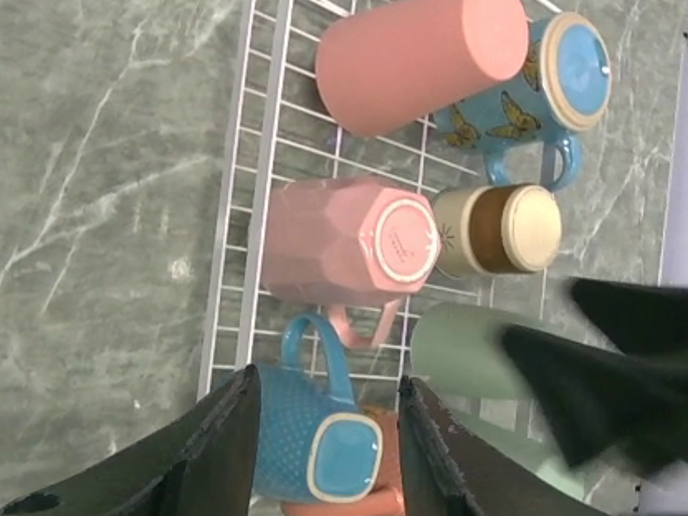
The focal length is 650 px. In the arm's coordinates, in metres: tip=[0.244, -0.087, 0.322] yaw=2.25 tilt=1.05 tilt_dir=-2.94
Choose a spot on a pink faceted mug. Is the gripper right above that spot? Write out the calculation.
Pink faceted mug: at (354, 240)
Spot straight below the gripper: (29, 333)
Gap right in the image: about 0.132 m
Gap up in the image: about 0.055 m
Image right, in the arm's axes = (cos(yaw), sin(yaw)) = (cos(2.25), sin(2.25)) = (-0.628, 0.778)
Image up, in the arm's axes = (-sin(yaw), cos(yaw)) = (-0.778, -0.628)
Move = gap right * image right + gap up * image up = 0.132 * (-0.628, 0.778) + 0.055 * (-0.778, -0.628) = (-0.126, 0.068) m
New position = tip + move = (0.244, -0.087) + (-0.126, 0.068) = (0.118, -0.019) m
Distance to move = sqrt((-0.126)^2 + 0.068^2) = 0.143 m
Lined up (within 0.02 m)? 0.143 >= 0.02, so no
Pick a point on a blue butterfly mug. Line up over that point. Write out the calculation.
Blue butterfly mug: at (558, 98)
Spot straight below the gripper: (29, 333)
Gap right in the image: about 0.297 m
Gap up in the image: about 0.165 m
Image right, in the arm's axes = (cos(yaw), sin(yaw)) = (cos(2.25), sin(2.25)) = (-0.628, 0.778)
Image up, in the arm's axes = (-sin(yaw), cos(yaw)) = (-0.778, -0.628)
Move = gap right * image right + gap up * image up = 0.297 * (-0.628, 0.778) + 0.165 * (-0.778, -0.628) = (-0.315, 0.127) m
New position = tip + move = (0.244, -0.087) + (-0.315, 0.127) = (-0.071, 0.040) m
Distance to move = sqrt((-0.315)^2 + 0.127^2) = 0.340 m
Lined up to begin with (within 0.02 m)? 0.340 >= 0.02, so no
